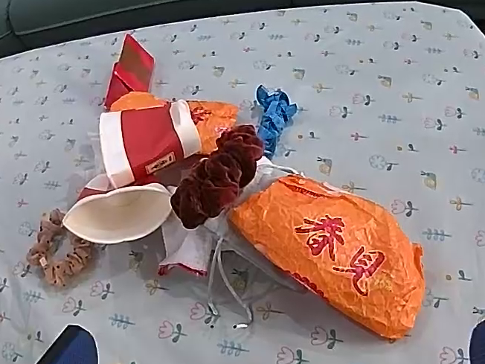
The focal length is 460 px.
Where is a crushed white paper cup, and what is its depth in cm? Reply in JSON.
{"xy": [114, 214], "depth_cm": 34.6}
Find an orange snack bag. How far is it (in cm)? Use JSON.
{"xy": [338, 249], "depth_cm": 32.1}
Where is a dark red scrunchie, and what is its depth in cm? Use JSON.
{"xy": [219, 175], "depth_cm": 33.2}
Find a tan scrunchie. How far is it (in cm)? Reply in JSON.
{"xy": [58, 249], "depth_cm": 40.6}
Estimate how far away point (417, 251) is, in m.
0.338
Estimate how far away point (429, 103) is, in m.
0.460
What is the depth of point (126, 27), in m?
0.966
